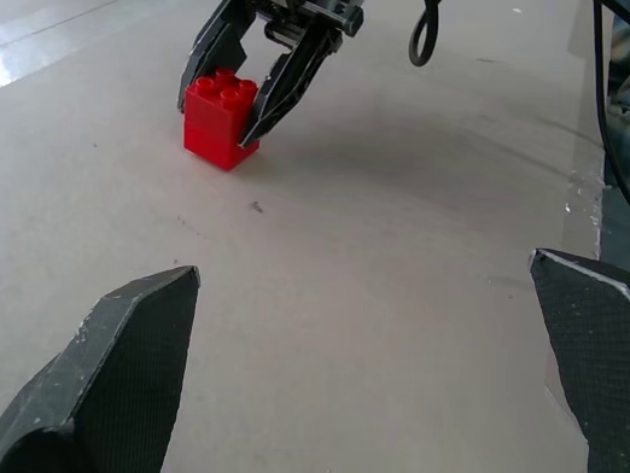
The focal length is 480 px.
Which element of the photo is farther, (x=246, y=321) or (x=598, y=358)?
(x=246, y=321)

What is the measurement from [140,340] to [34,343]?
11.3cm

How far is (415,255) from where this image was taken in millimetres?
225

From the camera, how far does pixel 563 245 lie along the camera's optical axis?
0.826 feet

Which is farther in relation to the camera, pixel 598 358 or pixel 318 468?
pixel 318 468

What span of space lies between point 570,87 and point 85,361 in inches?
17.11

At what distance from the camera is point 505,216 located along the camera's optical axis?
259 millimetres

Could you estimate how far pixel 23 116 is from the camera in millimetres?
246

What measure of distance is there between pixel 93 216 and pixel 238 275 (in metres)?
0.068

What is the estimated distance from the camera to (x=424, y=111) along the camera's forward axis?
1.040 ft

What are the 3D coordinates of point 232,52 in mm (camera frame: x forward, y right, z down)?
(262, -45, -100)

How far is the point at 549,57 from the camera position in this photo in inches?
16.87

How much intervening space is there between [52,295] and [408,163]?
0.191m

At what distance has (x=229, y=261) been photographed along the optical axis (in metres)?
0.202

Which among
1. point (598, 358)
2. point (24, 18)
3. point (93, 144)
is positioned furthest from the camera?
point (24, 18)

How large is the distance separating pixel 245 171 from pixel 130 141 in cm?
6.0

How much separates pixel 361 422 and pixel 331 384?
0.056 feet

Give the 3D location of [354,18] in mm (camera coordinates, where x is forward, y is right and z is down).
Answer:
(236, 19, -107)

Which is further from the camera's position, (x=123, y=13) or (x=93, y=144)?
(x=123, y=13)

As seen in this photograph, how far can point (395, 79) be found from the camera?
340mm

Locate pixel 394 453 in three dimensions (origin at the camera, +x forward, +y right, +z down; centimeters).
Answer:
(15.6, 2.7, 7.3)

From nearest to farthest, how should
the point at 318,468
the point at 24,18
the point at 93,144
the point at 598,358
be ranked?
the point at 598,358, the point at 318,468, the point at 93,144, the point at 24,18

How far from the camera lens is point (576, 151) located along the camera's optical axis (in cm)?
32.5
